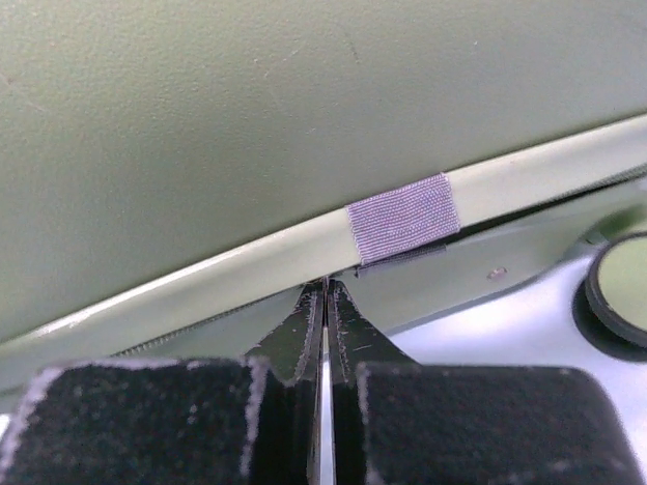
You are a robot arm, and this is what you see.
### Give me the range from the camera to the spot at pixel (296, 370). Use a full sentence.
The scene depth at the spot at pixel (296, 370) is 0.074 m.

### Estimate the distance that separates the spot at pixel (188, 430) and the spot at pixel (40, 402). Use a full sentence.
The actual distance between the spot at pixel (188, 430) and the spot at pixel (40, 402) is close to 0.013 m.

### Estimate the distance that separates the spot at pixel (461, 389) and the spot at pixel (174, 375). Use a full sentence.
The spot at pixel (461, 389) and the spot at pixel (174, 375) are 0.025 m apart.

